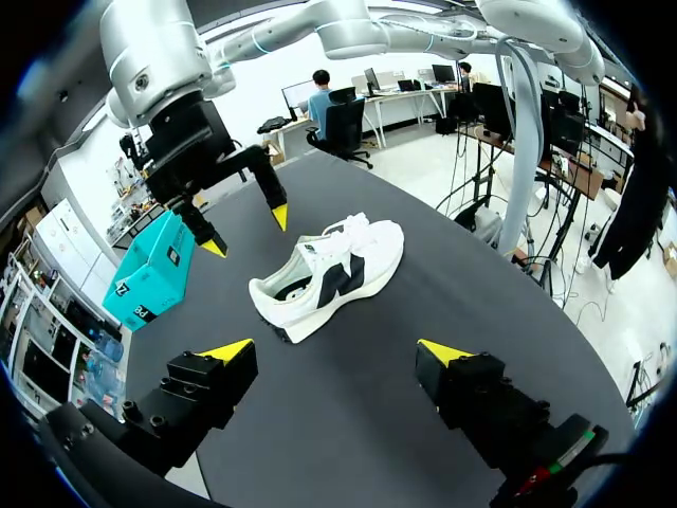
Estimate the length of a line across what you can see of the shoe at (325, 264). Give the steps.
True size ~ 12.4 cm
Opposite edges: (308, 236), (349, 301)
Apparent size = sqrt((349 - 308)**2 + (301 - 236)**2) = 77 px
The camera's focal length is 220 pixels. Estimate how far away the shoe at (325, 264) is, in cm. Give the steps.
Depth = focal length * true size / apparent size = 220 * 12.4 / 77 = 35.4 cm
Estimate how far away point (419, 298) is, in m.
0.345
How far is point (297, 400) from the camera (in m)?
0.279
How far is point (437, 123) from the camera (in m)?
2.935
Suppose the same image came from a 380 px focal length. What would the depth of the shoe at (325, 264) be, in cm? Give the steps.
Depth = focal length * true size / apparent size = 380 * 12.4 / 77 = 61.2 cm
